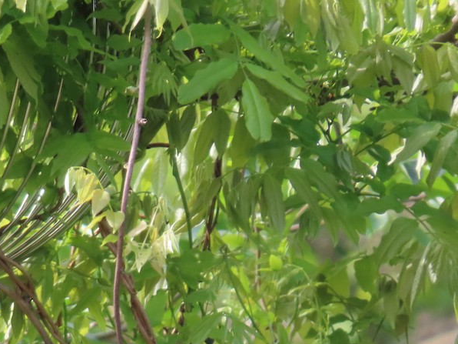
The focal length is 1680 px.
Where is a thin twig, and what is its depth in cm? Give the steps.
Location: (129, 179)
Endpoints: (118, 343), (149, 10)
Apparent span = √((149 - 118)² + (343 - 10)²) = 334 px
Real span ≈ 31.2 cm
Depth = focal length · real span / apparent span = 1680 · 31.2 / 334 = 156.9 cm
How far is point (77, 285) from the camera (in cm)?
195.4
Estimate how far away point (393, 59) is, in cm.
191.0
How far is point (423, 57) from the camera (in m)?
1.967
